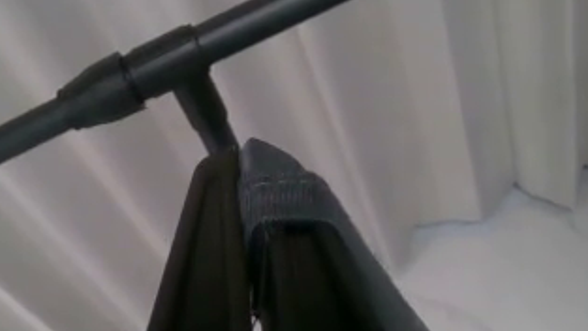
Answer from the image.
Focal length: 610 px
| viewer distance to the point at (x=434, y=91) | 1.2 m. |
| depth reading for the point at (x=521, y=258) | 1.4 m. |
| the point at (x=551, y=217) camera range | 1.5 m. |
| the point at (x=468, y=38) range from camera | 1.2 m. |
